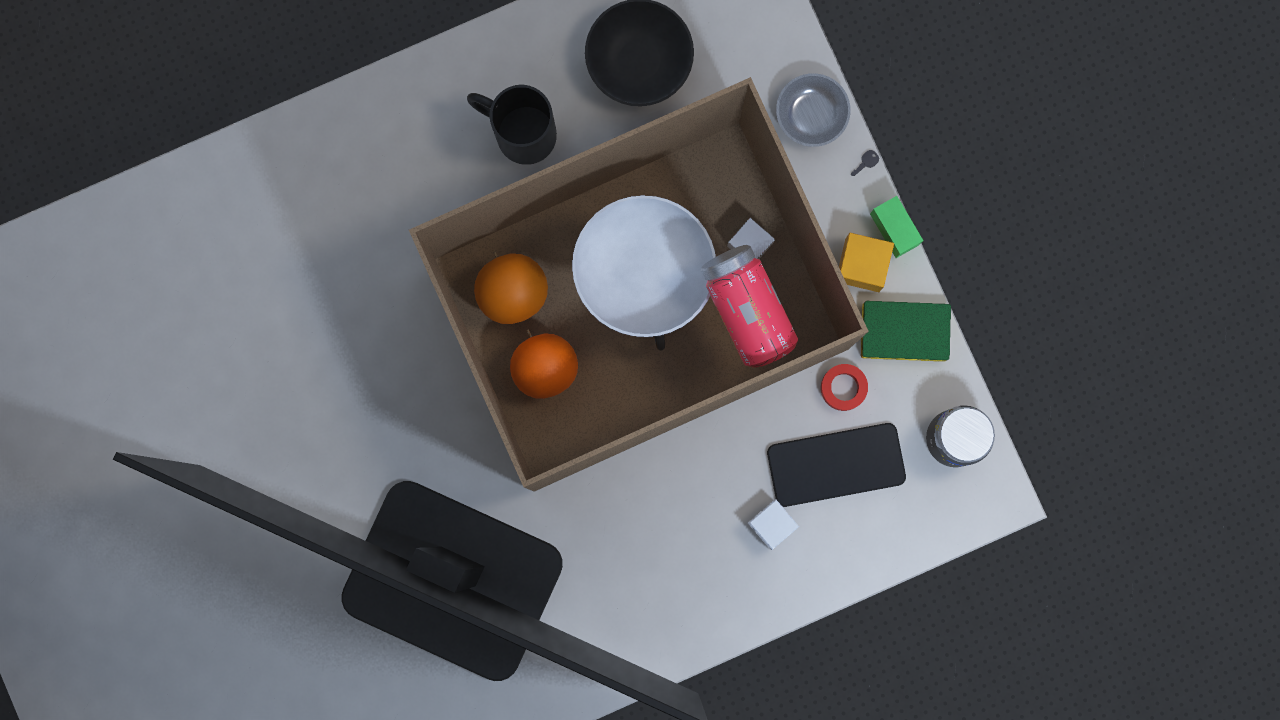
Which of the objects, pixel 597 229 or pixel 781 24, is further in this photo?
pixel 781 24

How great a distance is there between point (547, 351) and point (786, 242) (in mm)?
315

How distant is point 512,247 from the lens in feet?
8.04

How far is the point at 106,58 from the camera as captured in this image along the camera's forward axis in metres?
3.31

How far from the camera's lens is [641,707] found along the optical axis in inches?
127.01

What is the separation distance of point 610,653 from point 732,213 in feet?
1.74

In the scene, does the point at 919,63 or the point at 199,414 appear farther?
the point at 919,63

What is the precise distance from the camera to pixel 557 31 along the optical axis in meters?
2.48

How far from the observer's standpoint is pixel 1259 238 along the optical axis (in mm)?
3285

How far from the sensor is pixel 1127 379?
326.7cm

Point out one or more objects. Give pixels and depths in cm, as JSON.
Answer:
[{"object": "bowl", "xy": [813, 110], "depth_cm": 246.4}]

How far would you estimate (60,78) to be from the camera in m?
3.31

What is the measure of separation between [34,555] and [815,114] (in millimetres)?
1040

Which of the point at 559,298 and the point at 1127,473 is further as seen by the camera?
the point at 1127,473

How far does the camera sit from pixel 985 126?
330.0 cm

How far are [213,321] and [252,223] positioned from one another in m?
0.12

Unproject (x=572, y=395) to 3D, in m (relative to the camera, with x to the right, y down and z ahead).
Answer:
(-0.078, 0.041, 2.438)

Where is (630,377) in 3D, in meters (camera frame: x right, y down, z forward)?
(-0.011, 0.020, 2.439)
